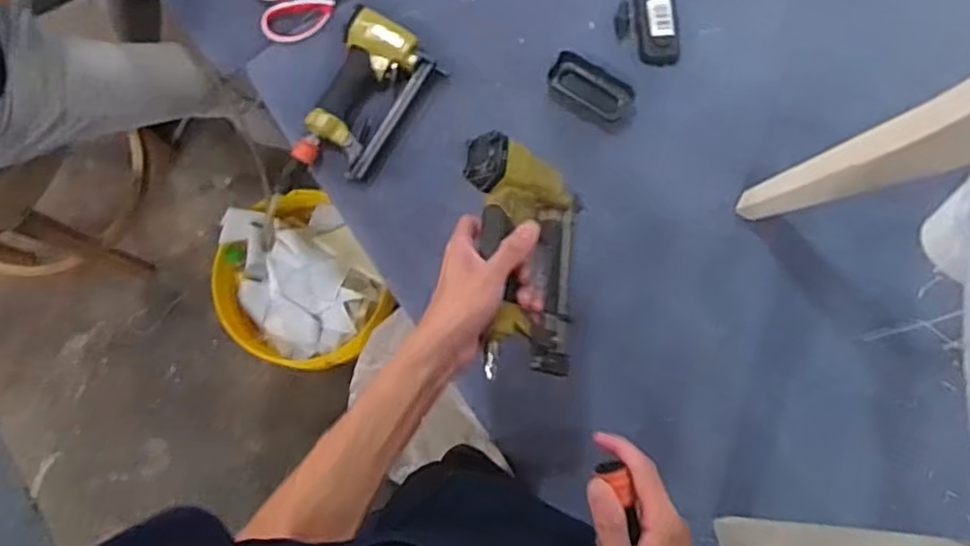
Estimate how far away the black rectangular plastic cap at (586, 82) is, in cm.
88.0
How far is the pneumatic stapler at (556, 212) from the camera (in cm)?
63.2
